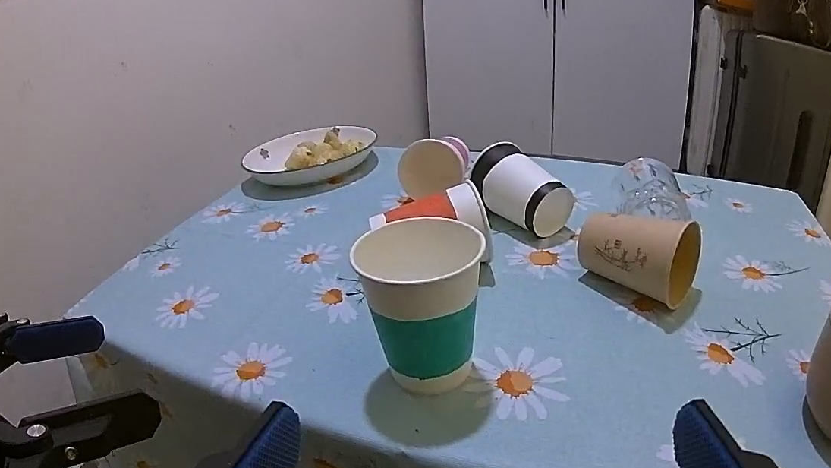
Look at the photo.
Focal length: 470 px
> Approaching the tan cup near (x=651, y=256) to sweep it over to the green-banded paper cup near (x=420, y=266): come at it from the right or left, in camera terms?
Right
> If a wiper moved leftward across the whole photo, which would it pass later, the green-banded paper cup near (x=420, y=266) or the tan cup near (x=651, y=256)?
The green-banded paper cup
